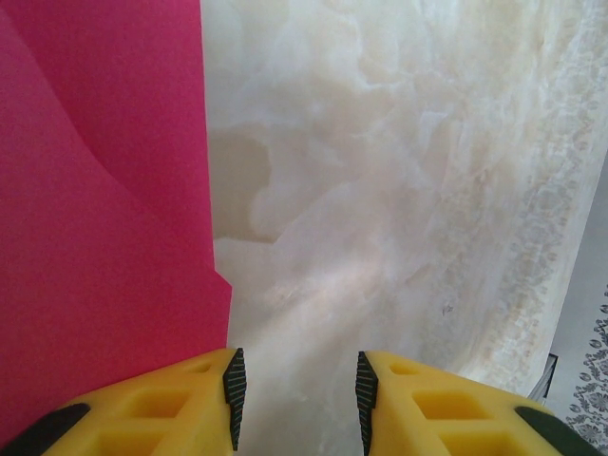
Prompt: Teleop check: in the wrist view, should I jog up or down to line up with the pink paper near column 112, row 292, and how far?
A) down: 3 centimeters
B) up: 3 centimeters
Response: B

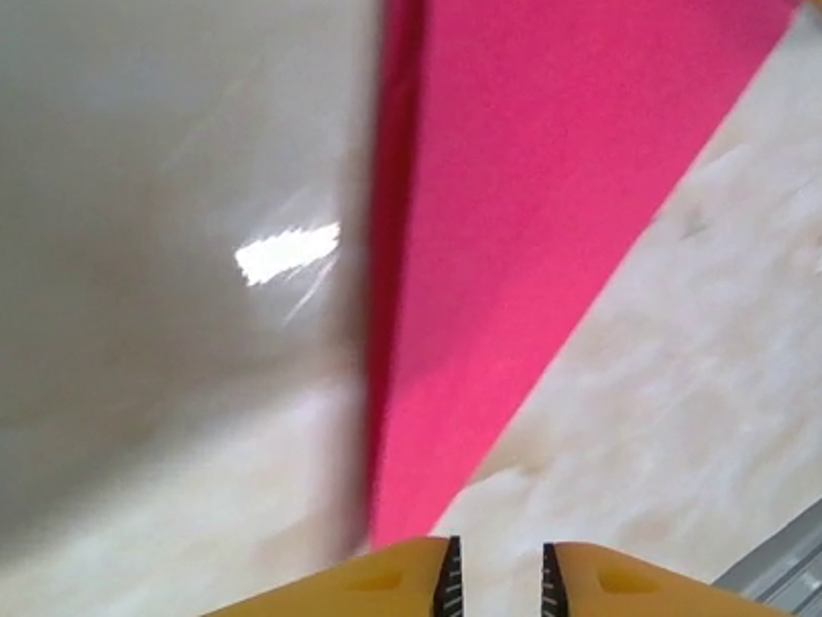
Prompt: Teleop check: in the wrist view, should I jog up or down to line up with the pink paper near column 599, row 29, and how far?
A) down: 5 centimeters
B) up: 5 centimeters
Response: B

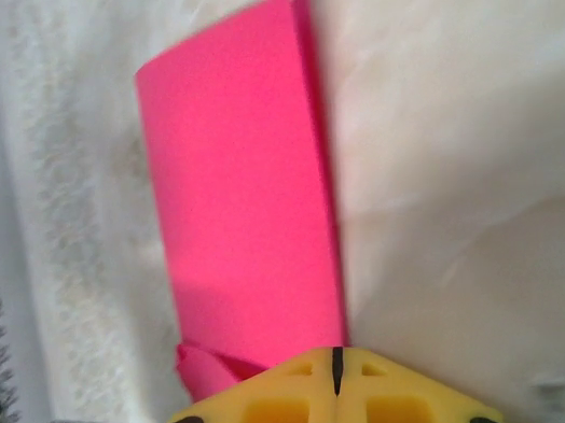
Prompt: Teleop check: in the wrist view, should I jog up or down to line up with the pink paper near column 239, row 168, and how far?
A) down: 3 centimeters
B) up: 3 centimeters
Response: B

